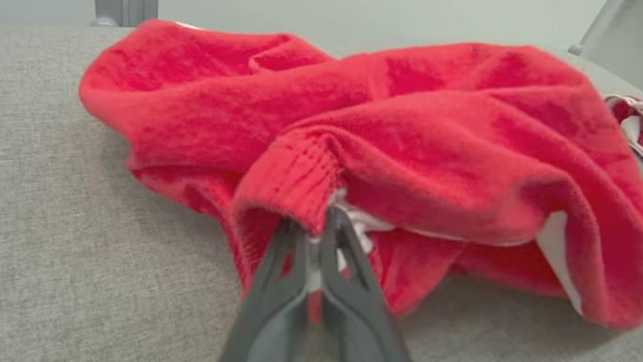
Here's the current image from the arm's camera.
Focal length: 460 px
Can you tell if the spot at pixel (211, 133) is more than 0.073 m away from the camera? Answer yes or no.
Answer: Yes
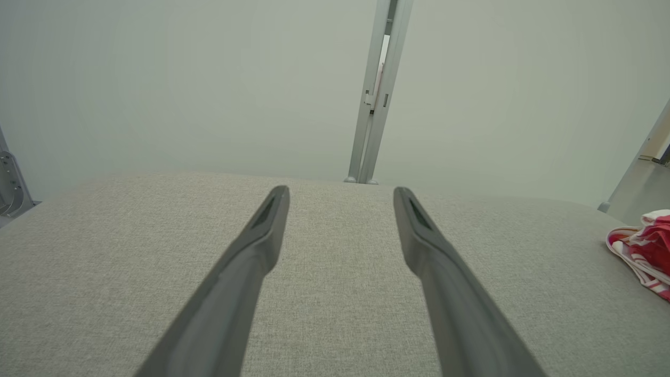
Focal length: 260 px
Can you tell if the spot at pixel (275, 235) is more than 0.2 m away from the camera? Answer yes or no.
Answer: No
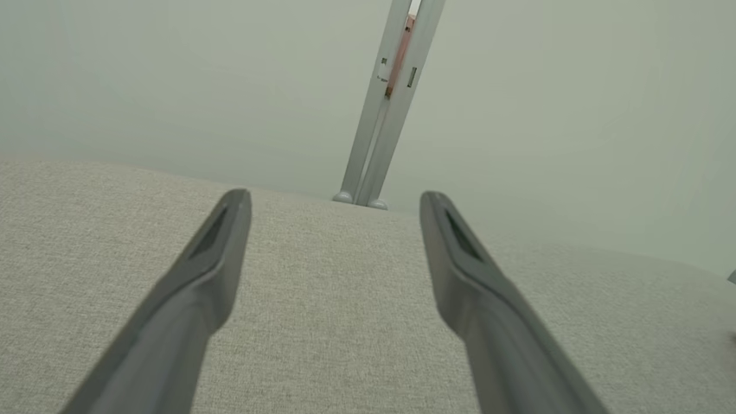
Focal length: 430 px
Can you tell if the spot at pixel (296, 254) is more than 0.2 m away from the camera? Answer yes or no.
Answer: Yes
